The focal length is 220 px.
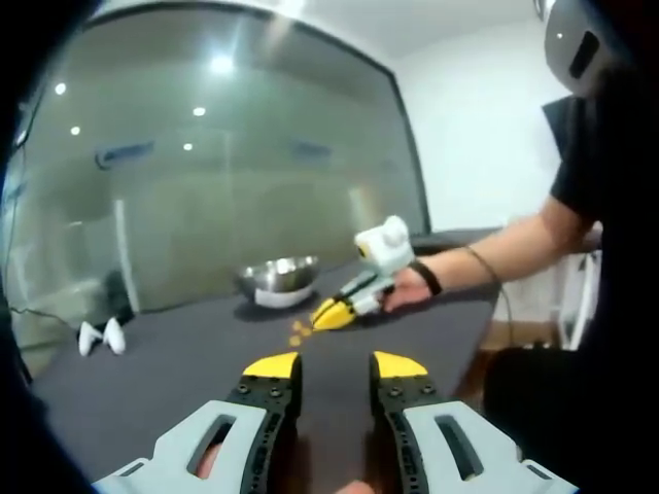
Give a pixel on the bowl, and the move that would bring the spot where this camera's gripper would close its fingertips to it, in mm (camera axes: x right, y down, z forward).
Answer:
(278, 276), offset (-101, -2, 262)

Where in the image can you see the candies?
[299, 331]

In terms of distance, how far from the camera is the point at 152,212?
518mm

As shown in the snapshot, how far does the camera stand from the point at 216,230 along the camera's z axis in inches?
26.72

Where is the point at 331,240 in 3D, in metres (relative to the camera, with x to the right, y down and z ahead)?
(-0.020, -0.045, 1.011)

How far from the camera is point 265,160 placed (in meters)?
0.792

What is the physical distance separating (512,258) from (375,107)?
4.526ft

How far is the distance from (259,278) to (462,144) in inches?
61.05

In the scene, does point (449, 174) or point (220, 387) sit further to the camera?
point (449, 174)

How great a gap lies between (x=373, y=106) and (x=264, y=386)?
156.7 centimetres

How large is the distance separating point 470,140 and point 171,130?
5.538 ft

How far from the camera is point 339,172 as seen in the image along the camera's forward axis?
3.426 ft

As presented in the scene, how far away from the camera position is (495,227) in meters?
1.171

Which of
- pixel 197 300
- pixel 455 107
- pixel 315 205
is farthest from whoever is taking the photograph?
pixel 455 107

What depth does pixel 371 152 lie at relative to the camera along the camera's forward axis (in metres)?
1.192

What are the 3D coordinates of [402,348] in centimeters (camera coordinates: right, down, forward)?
(8.2, 12.1, 24.1)

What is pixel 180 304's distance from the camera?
57.4 cm

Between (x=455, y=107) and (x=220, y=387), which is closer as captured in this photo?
(x=220, y=387)

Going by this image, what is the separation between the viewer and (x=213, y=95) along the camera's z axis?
1.990ft
